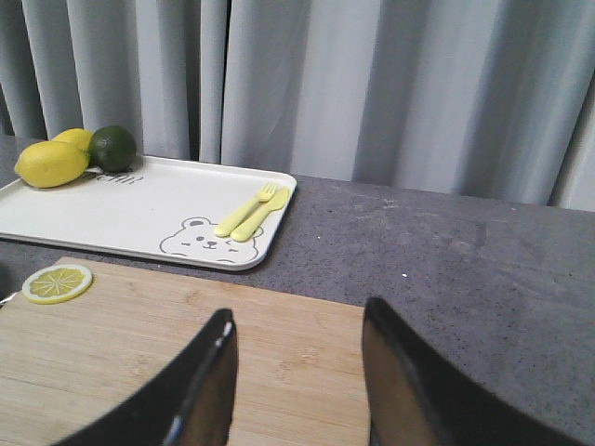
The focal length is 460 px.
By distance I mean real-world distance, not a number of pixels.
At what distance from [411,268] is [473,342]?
0.402ft

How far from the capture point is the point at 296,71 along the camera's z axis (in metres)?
0.736

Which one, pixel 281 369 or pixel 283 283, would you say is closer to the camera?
pixel 281 369

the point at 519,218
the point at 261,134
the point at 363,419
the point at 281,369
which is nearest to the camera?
the point at 363,419

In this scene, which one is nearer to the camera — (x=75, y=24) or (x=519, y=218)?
(x=519, y=218)

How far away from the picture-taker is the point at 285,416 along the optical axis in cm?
32.2

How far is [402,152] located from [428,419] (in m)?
0.724

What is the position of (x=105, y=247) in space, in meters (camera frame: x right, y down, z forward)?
(-0.209, 0.039, 0.509)

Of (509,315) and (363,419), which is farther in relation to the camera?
(509,315)

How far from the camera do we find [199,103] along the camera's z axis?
30.19 inches

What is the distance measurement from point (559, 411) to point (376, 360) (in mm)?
344

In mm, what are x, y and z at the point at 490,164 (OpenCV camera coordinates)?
(317, -77, 745)

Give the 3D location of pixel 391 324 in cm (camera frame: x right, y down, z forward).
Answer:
(2.1, 2.4, 9.7)

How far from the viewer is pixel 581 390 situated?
0.379 meters

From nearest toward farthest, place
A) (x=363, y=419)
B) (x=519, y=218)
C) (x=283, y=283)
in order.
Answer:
(x=363, y=419) < (x=283, y=283) < (x=519, y=218)

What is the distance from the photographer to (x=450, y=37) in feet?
2.160

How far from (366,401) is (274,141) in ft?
1.736

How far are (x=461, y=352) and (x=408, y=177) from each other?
40.3 centimetres

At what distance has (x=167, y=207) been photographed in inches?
24.31

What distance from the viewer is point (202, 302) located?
0.428 meters

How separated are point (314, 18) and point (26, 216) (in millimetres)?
484

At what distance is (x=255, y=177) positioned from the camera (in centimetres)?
72.3

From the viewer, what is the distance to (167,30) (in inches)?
27.48
